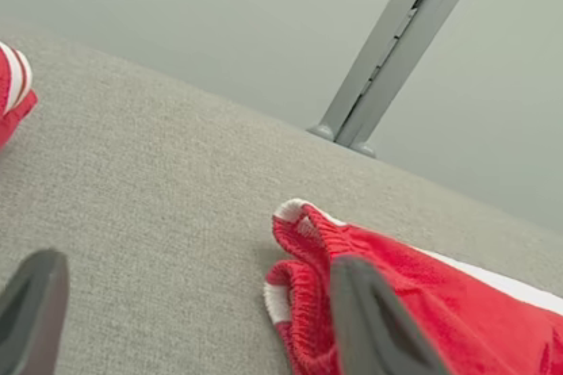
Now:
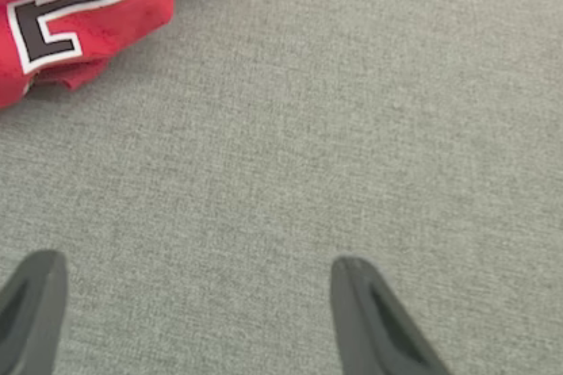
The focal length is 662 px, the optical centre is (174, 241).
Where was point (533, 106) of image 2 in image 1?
[240, 329]
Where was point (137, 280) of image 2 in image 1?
out of view
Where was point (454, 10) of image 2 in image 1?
[186, 233]
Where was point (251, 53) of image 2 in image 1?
out of view
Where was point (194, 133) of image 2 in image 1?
out of view
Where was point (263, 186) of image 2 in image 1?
out of view
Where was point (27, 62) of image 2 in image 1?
out of view
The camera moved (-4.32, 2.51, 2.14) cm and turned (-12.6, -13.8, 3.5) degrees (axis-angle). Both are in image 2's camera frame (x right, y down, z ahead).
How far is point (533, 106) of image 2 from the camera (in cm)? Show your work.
Match in image 1: (240, 329)
Lens distortion: small
Without the rotation = (240, 329) rotated by (12.6, 13.8, -3.5) degrees = (409, 173)
Shift in x = 409 − 533 = -124 px
Pixels from centre = 409 − 174 = 235 px
Depth = (focal length × move right − pixels from centre × move ahead) / shift = (662 × (-4.32) − 235 × 2.14) / (-124) = (-2859.84 − 502.9) / (-124) = -3362.74 / (-124) = 27.1 cm
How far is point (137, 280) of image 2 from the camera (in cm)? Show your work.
Match in image 1: out of view, so can't triangulate
Depth ≈ 19.8 cm
